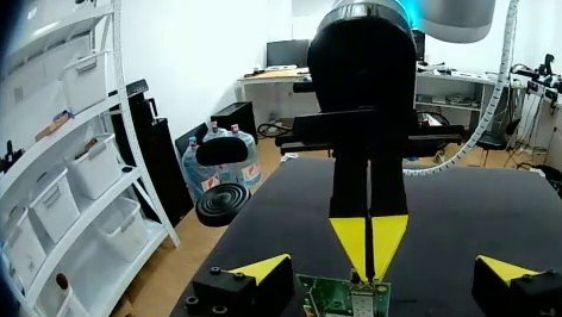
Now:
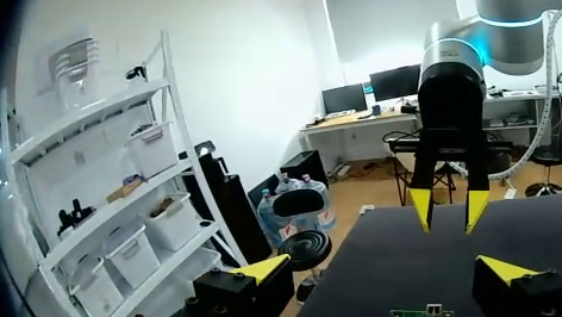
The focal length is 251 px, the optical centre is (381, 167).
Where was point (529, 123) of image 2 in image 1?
[472, 106]
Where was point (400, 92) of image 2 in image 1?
hidden
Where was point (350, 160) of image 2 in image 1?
[283, 117]
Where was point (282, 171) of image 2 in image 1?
[212, 119]
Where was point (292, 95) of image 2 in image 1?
[235, 42]
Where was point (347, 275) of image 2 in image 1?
[255, 228]
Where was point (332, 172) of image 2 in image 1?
[263, 127]
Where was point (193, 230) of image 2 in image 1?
[114, 176]
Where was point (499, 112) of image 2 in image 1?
[443, 90]
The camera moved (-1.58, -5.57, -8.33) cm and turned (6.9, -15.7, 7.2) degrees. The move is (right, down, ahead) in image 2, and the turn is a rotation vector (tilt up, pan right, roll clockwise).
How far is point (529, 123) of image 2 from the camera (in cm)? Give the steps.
Same point in image 1: (472, 106)
Lens distortion: too large to triangulate
Depth: about 228.3 cm
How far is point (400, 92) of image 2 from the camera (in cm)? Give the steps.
Same point in image 1: hidden, so can't triangulate
Depth: about 282.2 cm
